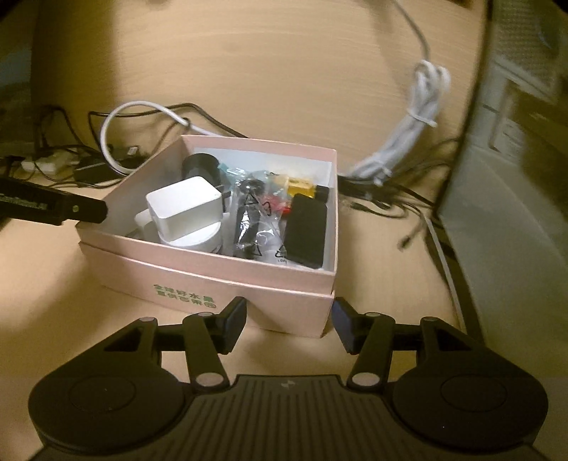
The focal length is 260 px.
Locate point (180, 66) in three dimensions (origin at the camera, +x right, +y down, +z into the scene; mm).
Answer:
(-148, -236, 279)

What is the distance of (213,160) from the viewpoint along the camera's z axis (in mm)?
267

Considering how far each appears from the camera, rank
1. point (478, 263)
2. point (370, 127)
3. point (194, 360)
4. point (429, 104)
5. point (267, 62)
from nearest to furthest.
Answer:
point (194, 360) < point (478, 263) < point (429, 104) < point (267, 62) < point (370, 127)

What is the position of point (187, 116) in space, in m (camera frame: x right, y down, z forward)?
(-0.142, -0.173, 0.323)

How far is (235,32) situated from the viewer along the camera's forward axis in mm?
247

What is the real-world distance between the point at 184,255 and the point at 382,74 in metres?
0.294

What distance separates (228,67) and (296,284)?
0.966ft

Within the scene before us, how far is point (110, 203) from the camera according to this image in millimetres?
159

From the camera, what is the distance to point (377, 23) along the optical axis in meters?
0.217

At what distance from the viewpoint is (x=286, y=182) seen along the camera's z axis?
270 mm

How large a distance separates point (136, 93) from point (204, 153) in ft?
0.638

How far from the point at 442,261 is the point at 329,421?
238 mm

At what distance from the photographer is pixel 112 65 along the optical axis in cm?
27.5

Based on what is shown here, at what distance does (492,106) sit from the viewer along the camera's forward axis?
7.01 inches

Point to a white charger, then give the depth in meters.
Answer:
(185, 209), 0.169 meters

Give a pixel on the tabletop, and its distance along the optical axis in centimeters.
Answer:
[284,70], 27.4 centimeters

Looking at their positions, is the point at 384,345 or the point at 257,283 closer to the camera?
the point at 384,345

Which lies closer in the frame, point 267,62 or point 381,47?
point 381,47

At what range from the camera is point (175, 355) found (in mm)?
147

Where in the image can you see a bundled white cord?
[415, 131]
